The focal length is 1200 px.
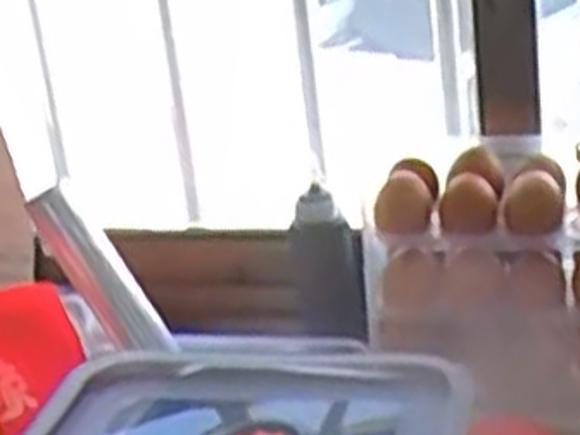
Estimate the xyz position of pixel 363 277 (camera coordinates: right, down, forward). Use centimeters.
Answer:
(5.5, 4.5, 90.6)

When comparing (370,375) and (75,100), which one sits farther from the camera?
(75,100)

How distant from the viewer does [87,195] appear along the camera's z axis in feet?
3.746

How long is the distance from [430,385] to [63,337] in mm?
332

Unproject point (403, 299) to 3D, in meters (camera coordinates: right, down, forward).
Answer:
(0.084, 0.061, 0.893)

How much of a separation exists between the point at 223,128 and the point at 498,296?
1.385 ft

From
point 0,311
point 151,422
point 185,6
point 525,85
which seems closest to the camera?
point 151,422

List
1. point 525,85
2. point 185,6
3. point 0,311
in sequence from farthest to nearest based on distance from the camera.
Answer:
point 185,6 > point 525,85 > point 0,311

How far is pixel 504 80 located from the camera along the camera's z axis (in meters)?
0.912

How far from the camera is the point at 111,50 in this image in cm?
109.7

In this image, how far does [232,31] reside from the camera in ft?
3.565

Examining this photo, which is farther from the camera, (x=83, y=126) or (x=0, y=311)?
(x=83, y=126)

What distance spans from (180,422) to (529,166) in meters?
0.370

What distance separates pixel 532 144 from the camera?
902 mm

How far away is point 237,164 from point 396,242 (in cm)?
40.0

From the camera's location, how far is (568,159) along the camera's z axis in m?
0.953

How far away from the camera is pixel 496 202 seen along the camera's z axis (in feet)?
2.809

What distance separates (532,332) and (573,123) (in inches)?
7.30

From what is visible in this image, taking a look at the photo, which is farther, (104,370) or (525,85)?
(525,85)

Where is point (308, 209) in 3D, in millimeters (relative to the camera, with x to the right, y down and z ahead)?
(14, -6, 907)

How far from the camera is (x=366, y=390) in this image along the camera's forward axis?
24.68 inches

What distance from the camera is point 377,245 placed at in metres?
0.888

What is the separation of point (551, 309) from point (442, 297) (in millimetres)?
79
